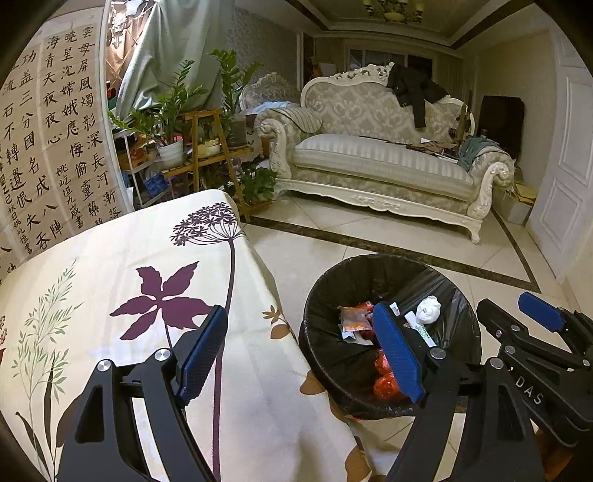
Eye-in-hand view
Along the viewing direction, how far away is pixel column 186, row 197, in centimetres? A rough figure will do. about 41 centimetres
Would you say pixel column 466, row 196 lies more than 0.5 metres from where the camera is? yes
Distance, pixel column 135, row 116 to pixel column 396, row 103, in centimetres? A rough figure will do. about 190 centimetres
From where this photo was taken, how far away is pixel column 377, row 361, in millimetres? about 275 millimetres
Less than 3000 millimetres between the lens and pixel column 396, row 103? yes
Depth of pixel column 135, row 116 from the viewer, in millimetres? about 809 millimetres
